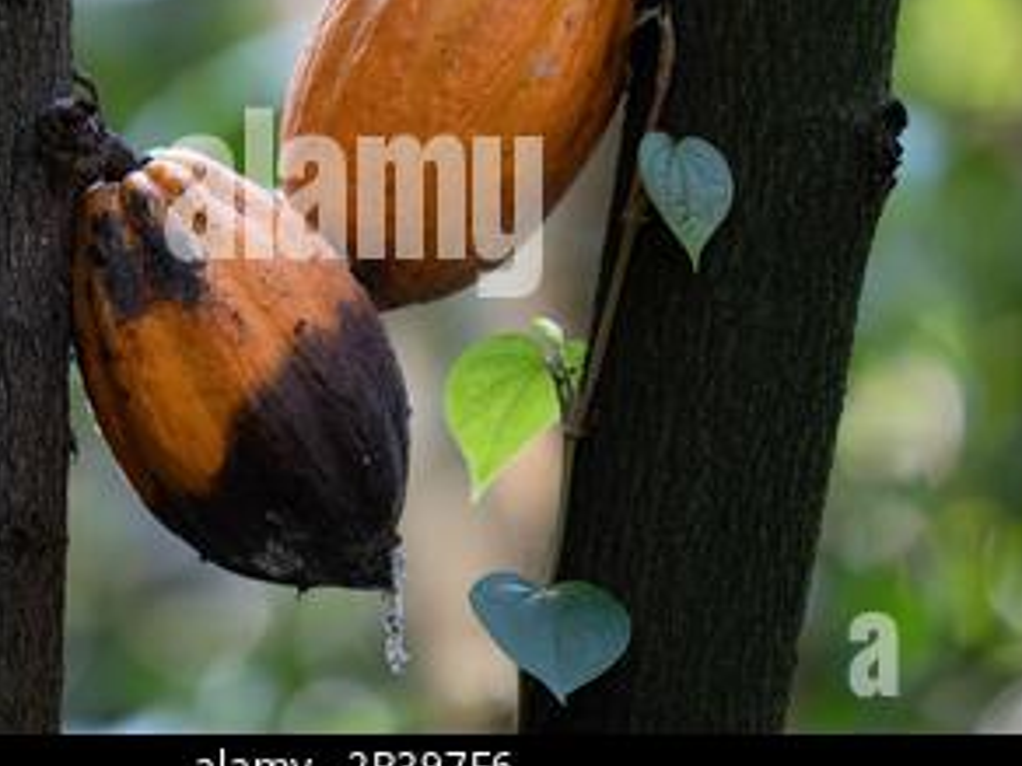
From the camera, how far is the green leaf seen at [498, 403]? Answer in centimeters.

127.3 cm

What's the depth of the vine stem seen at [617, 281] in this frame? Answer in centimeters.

121.4 cm

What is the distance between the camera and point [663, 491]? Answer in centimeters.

120.4 cm

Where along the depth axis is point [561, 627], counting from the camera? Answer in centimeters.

118.0 cm

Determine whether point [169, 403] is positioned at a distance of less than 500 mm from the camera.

no

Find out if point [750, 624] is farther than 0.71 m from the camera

yes

